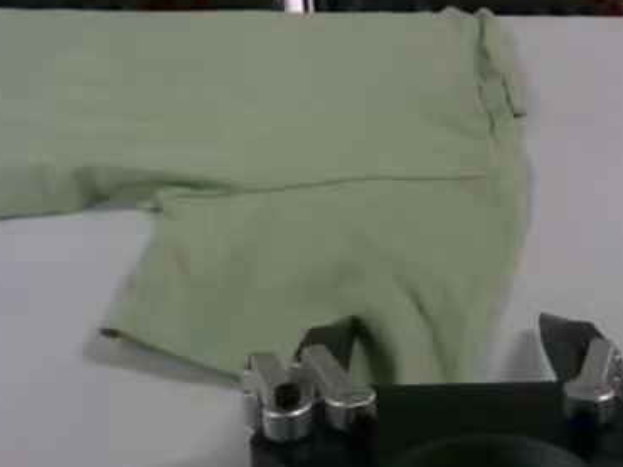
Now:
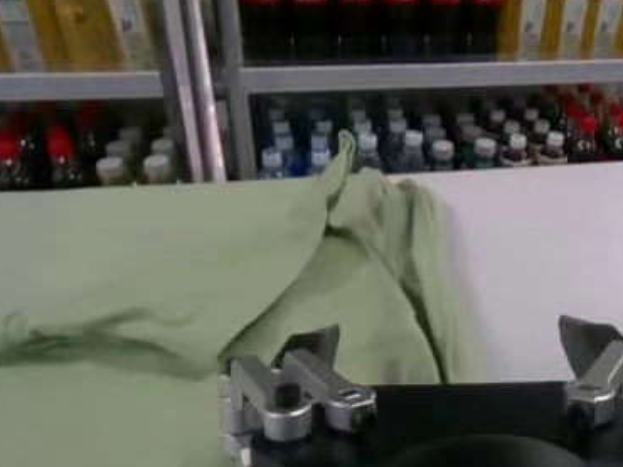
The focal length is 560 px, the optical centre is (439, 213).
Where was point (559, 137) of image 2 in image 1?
hidden
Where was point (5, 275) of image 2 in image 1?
[224, 47]
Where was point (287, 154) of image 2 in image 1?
hidden
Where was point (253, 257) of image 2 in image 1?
[374, 47]
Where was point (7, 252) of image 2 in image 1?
[219, 37]
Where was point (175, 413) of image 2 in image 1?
[344, 102]
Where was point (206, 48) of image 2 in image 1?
out of view
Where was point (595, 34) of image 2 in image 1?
out of view
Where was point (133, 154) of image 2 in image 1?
hidden
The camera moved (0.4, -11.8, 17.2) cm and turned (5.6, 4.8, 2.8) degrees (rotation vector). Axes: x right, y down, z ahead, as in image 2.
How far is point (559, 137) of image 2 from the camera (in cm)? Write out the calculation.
Match in image 1: hidden, so can't triangulate
Depth by eye: about 104.5 cm
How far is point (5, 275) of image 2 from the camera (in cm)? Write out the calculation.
Match in image 1: (224, 47)
Lens distortion: small
Corrected for the turn = (224, 47) rotated by (-5.6, -4.8, -2.8) degrees = (167, 112)
Shift in y = 112 - 275 = -163 px
Pixels from centre = 112 - 213 = -101 px
Depth = (focal length * move down - pixels from centre * move ahead) / shift = (560 * (-11.8) - (-101) * 17.2) / (-163) = (-6608 - (-1737.2)) / (-163) = -4870.8 / (-163) = 29.9 cm
